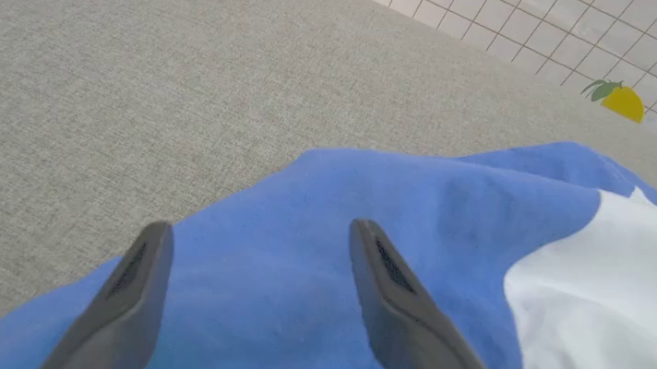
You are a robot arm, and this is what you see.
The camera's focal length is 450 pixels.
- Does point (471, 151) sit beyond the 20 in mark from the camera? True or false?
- false
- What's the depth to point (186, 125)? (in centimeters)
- 19.1 cm
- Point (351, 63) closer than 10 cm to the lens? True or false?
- false
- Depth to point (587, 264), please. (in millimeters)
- 194 mm
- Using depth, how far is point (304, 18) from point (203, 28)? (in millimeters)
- 76 mm
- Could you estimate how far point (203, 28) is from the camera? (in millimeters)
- 253 mm
